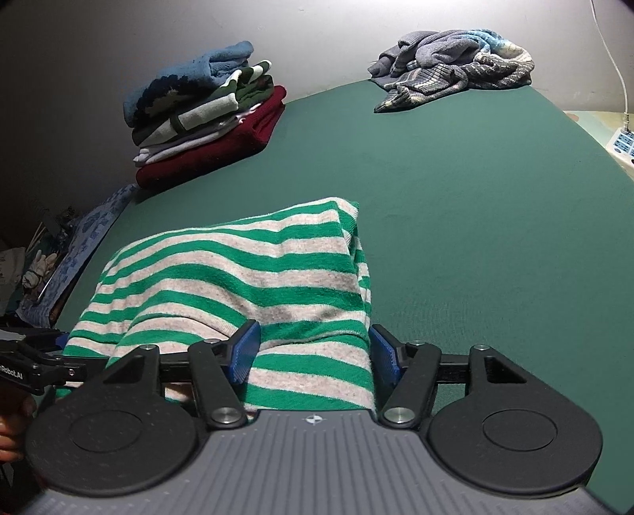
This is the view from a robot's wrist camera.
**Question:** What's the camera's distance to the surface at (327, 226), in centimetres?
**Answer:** roughly 17.0 cm

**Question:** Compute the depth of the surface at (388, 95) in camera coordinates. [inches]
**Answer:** roughly 15.7 in

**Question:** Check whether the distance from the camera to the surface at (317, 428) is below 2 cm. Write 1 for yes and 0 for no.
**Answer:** 0

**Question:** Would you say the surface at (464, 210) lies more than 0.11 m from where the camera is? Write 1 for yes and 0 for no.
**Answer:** 1

